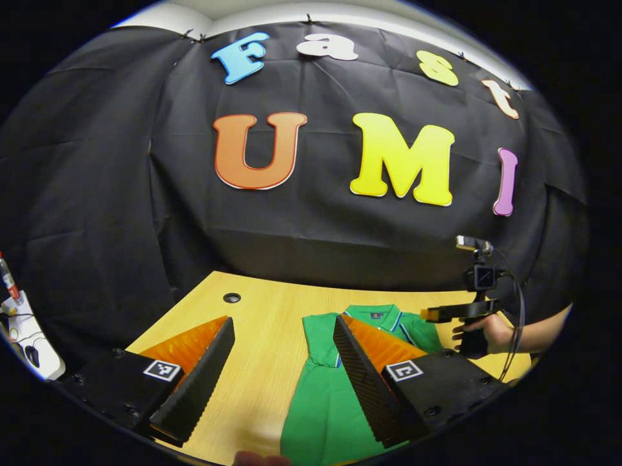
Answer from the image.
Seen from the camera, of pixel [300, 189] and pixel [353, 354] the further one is pixel [300, 189].
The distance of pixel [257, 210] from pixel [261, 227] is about 5.9cm.
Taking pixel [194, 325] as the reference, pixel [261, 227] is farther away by 23.3cm.
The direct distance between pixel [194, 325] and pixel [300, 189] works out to 49.4cm.
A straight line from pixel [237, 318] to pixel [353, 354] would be 42.9cm long.
